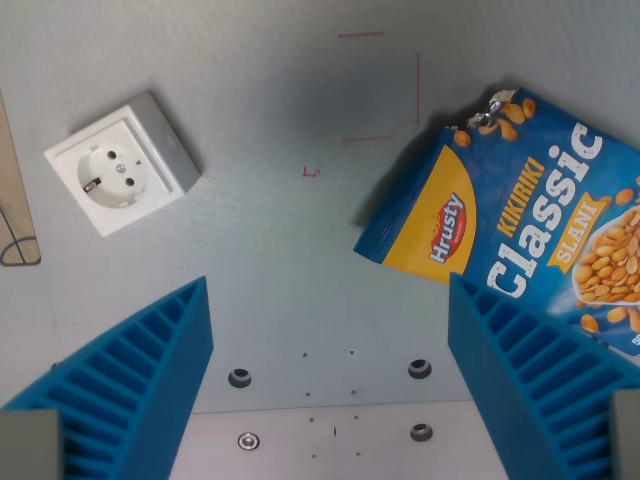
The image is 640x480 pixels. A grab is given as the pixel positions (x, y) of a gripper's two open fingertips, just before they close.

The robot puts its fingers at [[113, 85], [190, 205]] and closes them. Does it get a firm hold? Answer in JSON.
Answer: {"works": true}

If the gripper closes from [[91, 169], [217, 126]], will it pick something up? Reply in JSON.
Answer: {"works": false, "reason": "finger_hits_object"}

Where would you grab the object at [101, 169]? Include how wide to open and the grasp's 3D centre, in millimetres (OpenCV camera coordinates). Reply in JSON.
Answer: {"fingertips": [[84, 105], [171, 213]], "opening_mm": 84, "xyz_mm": [-122, -59, 389]}

